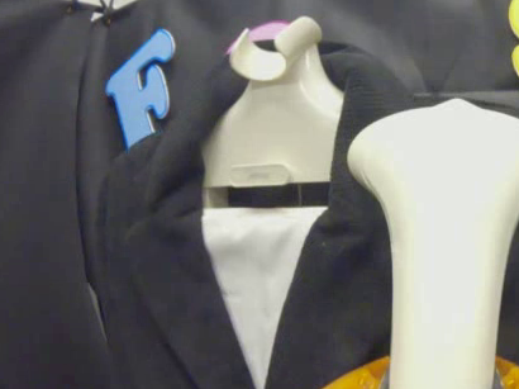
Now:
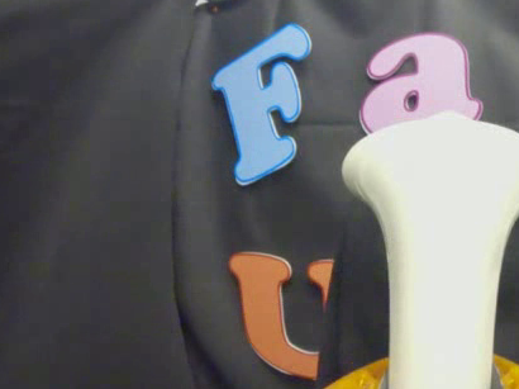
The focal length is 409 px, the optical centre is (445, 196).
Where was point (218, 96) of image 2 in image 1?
[110, 101]
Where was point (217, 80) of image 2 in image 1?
[109, 87]
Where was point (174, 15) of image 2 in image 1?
[71, 33]
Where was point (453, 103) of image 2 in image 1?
hidden
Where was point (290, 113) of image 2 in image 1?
[161, 110]
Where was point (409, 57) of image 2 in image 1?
hidden
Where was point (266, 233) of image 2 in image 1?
hidden
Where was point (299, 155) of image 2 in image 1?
hidden
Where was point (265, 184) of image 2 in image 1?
hidden
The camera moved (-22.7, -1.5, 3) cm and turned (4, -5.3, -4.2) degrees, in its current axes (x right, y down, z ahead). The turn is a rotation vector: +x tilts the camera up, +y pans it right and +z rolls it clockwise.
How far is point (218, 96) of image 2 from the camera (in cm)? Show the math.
In image 1: (110, 101)
Lens distortion: too large to triangulate
Estimated depth ≈ 76.4 cm
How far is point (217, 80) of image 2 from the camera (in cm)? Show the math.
In image 1: (109, 87)
Lens distortion: too large to triangulate
Estimated depth ≈ 75.0 cm
